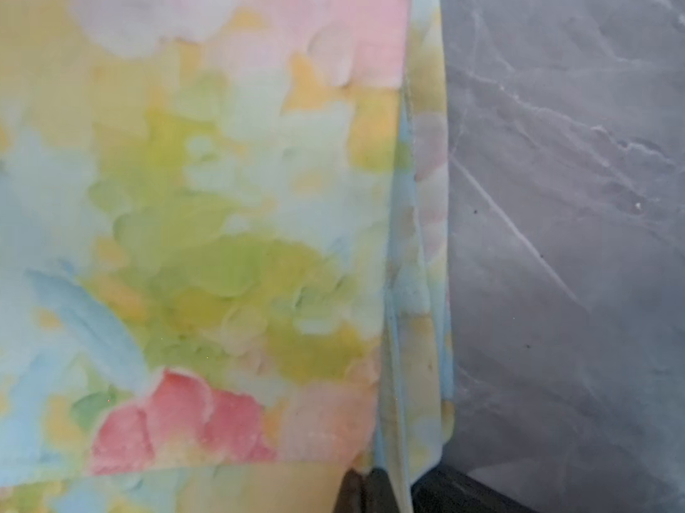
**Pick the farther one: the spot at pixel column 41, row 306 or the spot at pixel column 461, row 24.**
the spot at pixel column 461, row 24

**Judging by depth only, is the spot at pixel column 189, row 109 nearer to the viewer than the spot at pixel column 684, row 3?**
yes

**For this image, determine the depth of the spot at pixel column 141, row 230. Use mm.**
84 mm

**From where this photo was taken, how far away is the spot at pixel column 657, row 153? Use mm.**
115 mm

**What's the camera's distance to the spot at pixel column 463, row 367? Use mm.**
122 mm

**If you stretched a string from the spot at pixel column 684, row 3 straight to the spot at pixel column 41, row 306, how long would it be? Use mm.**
174 mm

